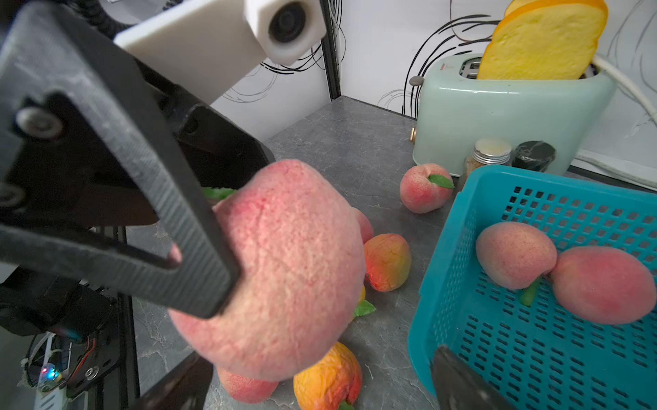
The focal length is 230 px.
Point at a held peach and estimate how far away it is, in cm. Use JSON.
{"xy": [284, 269], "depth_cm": 6.4}
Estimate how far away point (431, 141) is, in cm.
40.2
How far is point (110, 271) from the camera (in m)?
0.061
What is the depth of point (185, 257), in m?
0.060
